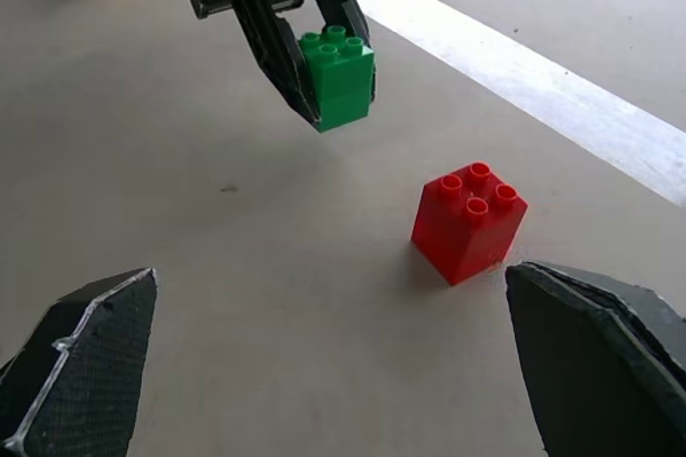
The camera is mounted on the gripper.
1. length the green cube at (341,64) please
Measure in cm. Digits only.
5
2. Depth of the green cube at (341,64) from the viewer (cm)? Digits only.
25
